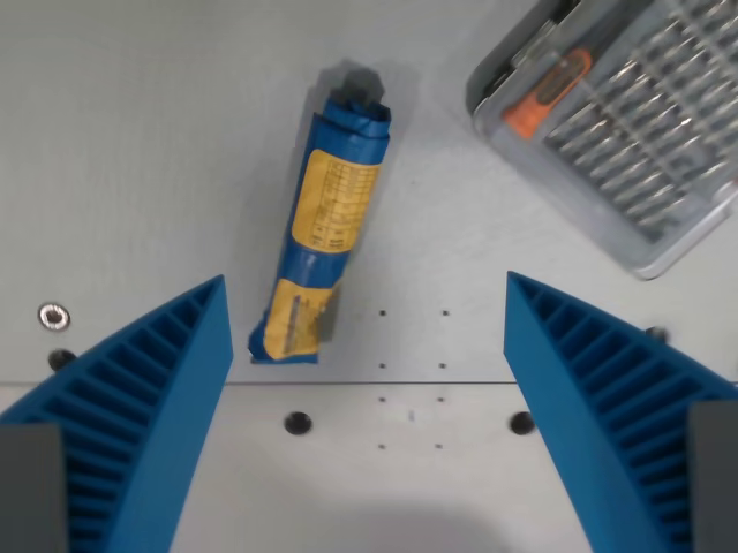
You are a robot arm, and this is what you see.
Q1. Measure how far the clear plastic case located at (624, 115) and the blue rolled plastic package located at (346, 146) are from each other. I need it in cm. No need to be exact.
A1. 14 cm

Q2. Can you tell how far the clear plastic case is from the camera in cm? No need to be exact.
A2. 34 cm

